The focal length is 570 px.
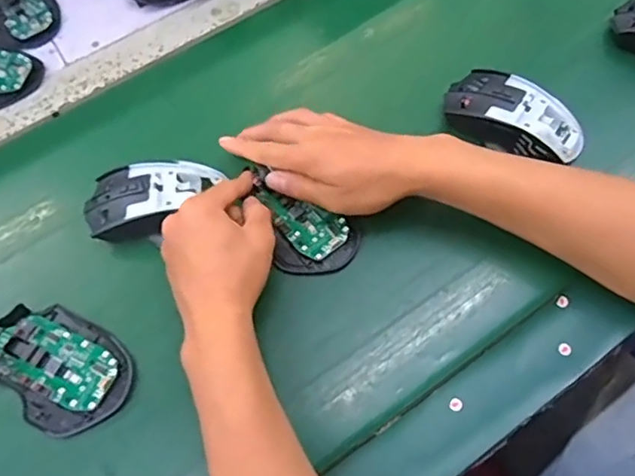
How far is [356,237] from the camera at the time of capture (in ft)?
1.472

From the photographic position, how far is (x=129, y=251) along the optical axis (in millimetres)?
475

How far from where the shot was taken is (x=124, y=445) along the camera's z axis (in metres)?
0.404

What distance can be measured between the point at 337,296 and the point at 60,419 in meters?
0.211

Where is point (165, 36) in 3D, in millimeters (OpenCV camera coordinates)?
(-155, -207, 577)

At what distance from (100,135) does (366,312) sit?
0.990 feet

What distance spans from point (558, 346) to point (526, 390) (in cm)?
4.0

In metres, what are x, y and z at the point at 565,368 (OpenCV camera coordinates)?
(0.171, 0.090, 0.393)

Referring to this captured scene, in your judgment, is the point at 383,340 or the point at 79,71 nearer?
the point at 383,340

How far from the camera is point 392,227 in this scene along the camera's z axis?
44.6 centimetres

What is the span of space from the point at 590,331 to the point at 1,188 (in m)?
0.496

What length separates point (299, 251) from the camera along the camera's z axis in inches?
17.56

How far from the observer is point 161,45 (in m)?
0.571

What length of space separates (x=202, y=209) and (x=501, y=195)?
207 mm

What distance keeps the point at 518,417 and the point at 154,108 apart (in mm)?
417

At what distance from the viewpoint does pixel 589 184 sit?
37.5 centimetres

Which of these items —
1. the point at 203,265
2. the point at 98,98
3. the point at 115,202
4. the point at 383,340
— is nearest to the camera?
the point at 203,265

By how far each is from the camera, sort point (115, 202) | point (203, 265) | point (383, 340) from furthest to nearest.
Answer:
point (115, 202) → point (383, 340) → point (203, 265)

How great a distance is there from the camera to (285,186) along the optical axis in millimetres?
444

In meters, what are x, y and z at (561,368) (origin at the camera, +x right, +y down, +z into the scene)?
(0.169, 0.090, 0.393)

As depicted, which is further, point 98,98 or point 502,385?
point 98,98

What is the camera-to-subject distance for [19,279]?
47.1cm

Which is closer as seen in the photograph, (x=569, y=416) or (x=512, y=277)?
(x=512, y=277)
